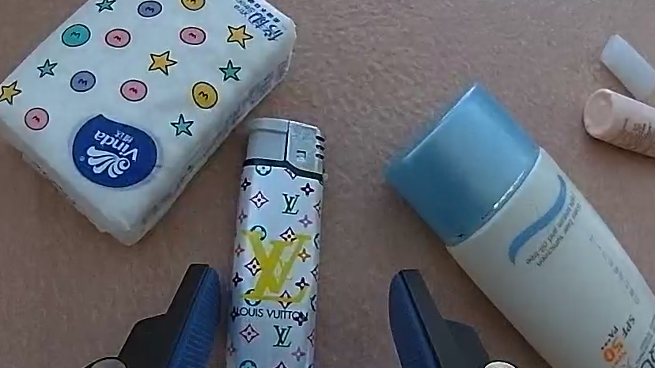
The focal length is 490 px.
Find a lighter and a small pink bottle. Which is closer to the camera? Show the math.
Lighter: pixel (274, 275), depth ≈ 12.3 cm
Small pink bottle: pixel (637, 134), depth ≈ 16.7 cm
Compare the depths: 12.3 < 16.7
Answer: lighter
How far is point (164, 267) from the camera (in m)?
0.13
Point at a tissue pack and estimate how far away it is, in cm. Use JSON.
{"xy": [143, 85], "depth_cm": 11.5}
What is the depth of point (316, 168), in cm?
13.7
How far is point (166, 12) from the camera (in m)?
0.12
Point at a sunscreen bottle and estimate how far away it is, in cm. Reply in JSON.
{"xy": [531, 252], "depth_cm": 12.3}
